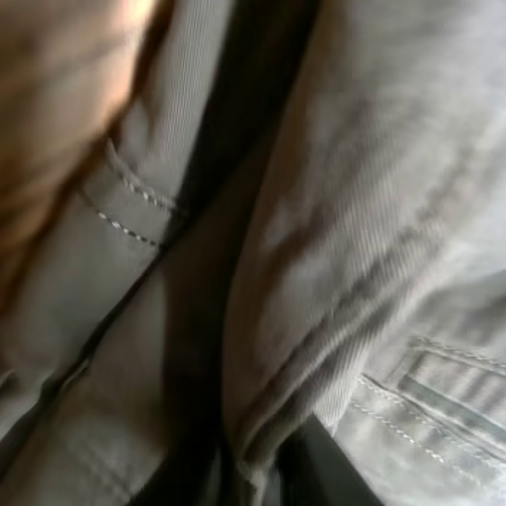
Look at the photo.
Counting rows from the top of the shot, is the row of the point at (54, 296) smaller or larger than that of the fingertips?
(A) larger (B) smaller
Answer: (B)
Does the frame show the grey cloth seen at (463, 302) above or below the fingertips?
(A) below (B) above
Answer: (B)
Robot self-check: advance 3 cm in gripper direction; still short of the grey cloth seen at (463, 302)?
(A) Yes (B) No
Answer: (A)
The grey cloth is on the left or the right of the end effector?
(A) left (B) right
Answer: (B)
